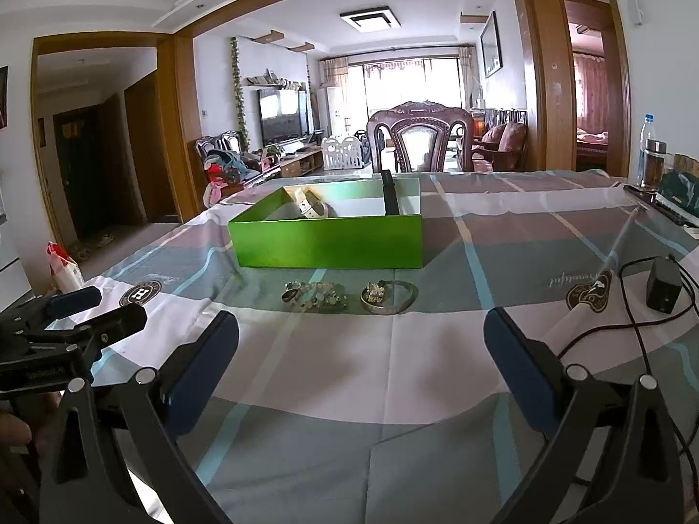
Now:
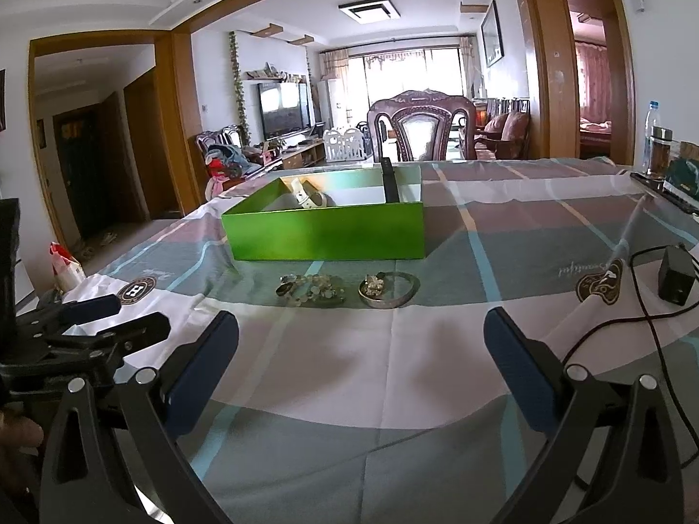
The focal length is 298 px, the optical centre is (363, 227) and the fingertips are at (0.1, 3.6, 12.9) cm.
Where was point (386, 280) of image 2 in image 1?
[386, 288]
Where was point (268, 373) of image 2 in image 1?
[276, 375]
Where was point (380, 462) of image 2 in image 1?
[384, 453]
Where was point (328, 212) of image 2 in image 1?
[331, 223]
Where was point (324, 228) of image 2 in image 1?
[327, 237]
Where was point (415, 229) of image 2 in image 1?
[414, 240]
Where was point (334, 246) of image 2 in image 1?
[337, 255]
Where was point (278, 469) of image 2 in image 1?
[287, 464]
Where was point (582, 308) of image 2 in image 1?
[571, 315]
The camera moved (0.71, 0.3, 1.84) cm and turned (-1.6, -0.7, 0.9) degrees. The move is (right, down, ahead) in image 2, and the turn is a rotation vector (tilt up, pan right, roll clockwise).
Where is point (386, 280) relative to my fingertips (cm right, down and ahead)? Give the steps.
Same point in image 1: (386, 288)
Lens distortion: small
Without the rotation = (386, 288) rotated by (1.6, 0.7, -0.9) degrees = (390, 279)
Parallax in x = 390 − 386 = 4 px, too small to triangulate
Depth ≈ 32.8 cm
Right of the camera = (x − centre x) × depth / focal length = (386 − 363) × 32.8 / 298 = 2.5 cm
Down from the camera = (y − centre y) × depth / focal length = (280 − 227) × 32.8 / 298 = 5.8 cm
Offset = (right, down, depth) − fingertips = (2.5, 5.8, 32.8) − (0.1, 3.6, 12.9) = (2.4, 2.2, 19.9) cm
Would the fingertips close on that exact spot? no
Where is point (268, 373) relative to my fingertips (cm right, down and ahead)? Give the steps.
Same point in image 1: (276, 375)
Lens distortion: too large to triangulate
Depth ≈ 21.5 cm
Right of the camera ≈ -7.8 cm
Down from the camera ≈ 12.1 cm
Offset = (right, down, depth) − fingertips = (-7.8, 12.1, 21.5) − (0.1, 3.6, 12.9) = (-7.9, 8.5, 8.6) cm
Would the fingertips close on that exact spot? no
